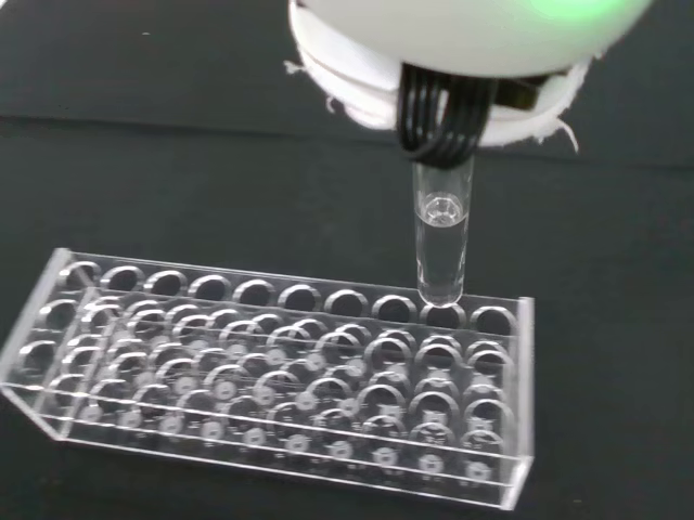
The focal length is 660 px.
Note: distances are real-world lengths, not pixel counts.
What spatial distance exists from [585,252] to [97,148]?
1.160ft

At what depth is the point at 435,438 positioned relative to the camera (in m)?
0.343

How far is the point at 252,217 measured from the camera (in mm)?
449

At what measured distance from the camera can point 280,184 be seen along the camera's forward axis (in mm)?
465

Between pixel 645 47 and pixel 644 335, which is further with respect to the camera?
pixel 645 47

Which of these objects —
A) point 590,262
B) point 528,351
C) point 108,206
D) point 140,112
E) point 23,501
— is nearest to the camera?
point 528,351

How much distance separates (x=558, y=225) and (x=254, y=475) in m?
0.243

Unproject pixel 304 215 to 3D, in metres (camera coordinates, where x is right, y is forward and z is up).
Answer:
(-0.031, 0.447, 0.031)

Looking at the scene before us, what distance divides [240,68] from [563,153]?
0.863 ft

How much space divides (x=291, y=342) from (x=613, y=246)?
209 mm

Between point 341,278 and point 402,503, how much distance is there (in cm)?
14.0

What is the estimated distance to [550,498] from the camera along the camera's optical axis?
32.9 cm

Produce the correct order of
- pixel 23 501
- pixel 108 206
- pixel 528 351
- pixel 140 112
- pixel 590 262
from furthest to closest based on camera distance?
pixel 140 112 → pixel 108 206 → pixel 590 262 → pixel 23 501 → pixel 528 351

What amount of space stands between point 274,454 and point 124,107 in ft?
1.028

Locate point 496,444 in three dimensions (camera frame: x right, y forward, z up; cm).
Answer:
(7.4, 33.9, -9.4)

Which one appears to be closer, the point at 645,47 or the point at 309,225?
the point at 309,225

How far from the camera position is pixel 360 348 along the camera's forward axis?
0.377 m

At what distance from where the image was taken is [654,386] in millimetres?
360

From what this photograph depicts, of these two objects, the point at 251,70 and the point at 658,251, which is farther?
the point at 251,70

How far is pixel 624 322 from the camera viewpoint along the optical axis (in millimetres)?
384

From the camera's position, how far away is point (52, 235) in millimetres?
450

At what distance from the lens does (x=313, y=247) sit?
0.430 metres

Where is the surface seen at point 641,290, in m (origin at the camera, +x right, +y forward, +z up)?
(0.173, 0.396, -0.018)
